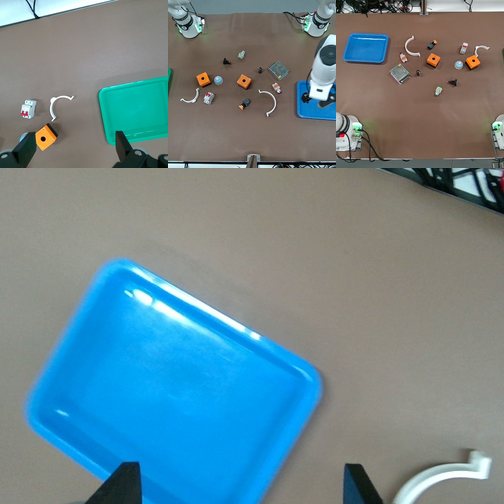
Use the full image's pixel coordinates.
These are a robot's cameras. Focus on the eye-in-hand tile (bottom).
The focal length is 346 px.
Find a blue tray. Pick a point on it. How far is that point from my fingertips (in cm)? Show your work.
Where the fingertips would meet: pixel (242, 482), depth: about 16.4 cm
Blue tray: pixel (110, 367), depth: about 47.6 cm
Ahead = object depth - fingertip depth = 47.6 - 16.4 = 31.2 cm
Right of the fingertips: about -20.1 cm
Down from the fingertips: about -4.1 cm
Straight-line distance = sqrt(ahead^2 + right^2 + down^2) = sqrt(31.2^2 + (-20.1)^2 + (-4.1)^2) = 37.3 cm
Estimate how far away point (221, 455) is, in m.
0.450
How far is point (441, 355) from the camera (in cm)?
42.3
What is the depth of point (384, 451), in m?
0.426
